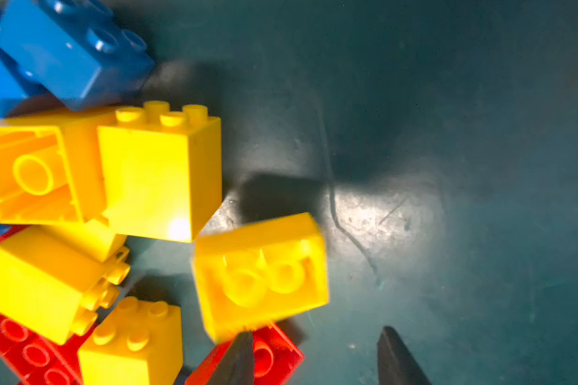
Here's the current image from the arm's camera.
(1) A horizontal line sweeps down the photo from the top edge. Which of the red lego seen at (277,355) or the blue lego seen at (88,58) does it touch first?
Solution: The blue lego
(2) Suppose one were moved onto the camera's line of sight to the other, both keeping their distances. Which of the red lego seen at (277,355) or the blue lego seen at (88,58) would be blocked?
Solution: The red lego
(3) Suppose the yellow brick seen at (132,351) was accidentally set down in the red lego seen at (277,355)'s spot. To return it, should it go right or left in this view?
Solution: Left
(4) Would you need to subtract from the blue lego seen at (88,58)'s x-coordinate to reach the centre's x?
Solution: No
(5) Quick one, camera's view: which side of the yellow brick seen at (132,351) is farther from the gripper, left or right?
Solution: Left
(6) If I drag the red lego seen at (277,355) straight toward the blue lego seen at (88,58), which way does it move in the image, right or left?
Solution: Left
